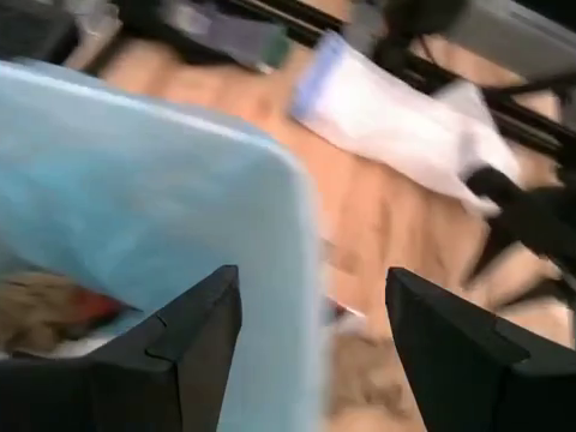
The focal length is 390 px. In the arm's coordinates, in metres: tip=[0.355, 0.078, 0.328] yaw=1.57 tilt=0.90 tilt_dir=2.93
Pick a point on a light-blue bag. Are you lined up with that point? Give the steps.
Light-blue bag: at (77, 180)
Going straight down, the gripper lands at: (210, 399)
Gap right in the image ≈ -0.098 m
Gap up in the image ≈ 0.079 m
Image right, in the arm's axes = (cos(yaw), sin(yaw)) = (cos(1.57), sin(1.57)) = (0.001, 1.000)
Image up, in the arm's axes = (-sin(yaw), cos(yaw)) = (-1.000, 0.001)
Move = gap right × image right + gap up × image up = -0.098 × (0.001, 1.000) + 0.079 × (-1.000, 0.001) = (-0.079, -0.098) m
Goal = tip + move = (0.355, 0.078) + (-0.079, -0.098) = (0.276, -0.020) m
Length of the move = √((-0.079)² + (-0.098)²) = 0.126 m
Lined up (within 0.02 m)? 0.126 ≥ 0.02, so no
